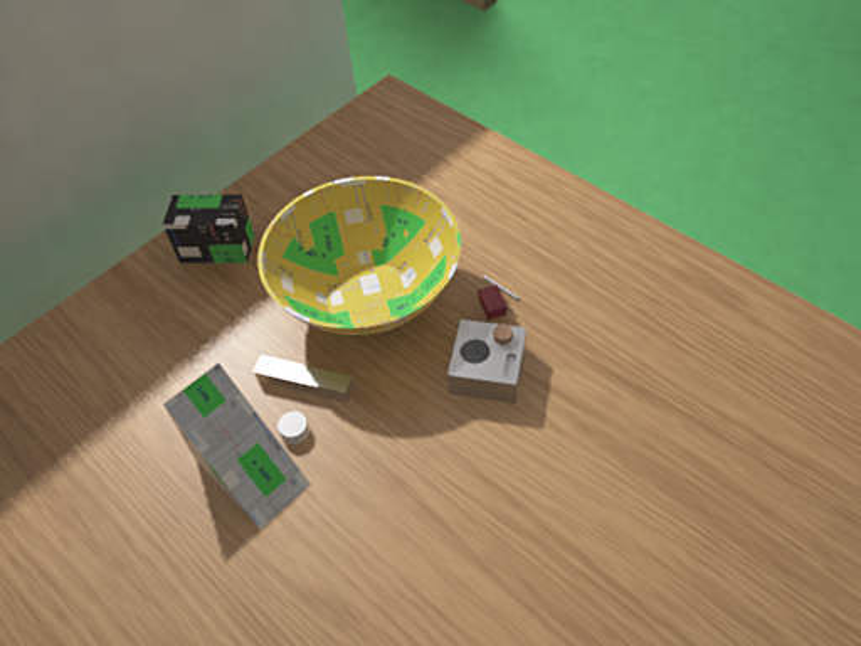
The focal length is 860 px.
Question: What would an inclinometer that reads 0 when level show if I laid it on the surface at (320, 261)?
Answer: 49 deg

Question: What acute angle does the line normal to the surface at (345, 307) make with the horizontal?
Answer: 90 deg

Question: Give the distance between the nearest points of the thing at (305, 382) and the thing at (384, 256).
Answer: 4.8 cm

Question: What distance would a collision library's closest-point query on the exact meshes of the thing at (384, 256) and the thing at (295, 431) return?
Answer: 10.1 cm

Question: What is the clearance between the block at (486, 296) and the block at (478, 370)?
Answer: 3.4 cm

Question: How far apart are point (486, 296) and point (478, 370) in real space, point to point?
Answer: 13.2 cm

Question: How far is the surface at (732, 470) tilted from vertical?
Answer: 90 deg

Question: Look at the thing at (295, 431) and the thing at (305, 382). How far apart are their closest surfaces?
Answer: 3.7 cm

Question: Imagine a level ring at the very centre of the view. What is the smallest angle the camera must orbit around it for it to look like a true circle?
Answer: 38 deg

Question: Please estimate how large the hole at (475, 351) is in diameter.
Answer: 3.6 cm

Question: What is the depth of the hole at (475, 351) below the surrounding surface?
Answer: 2.6 cm

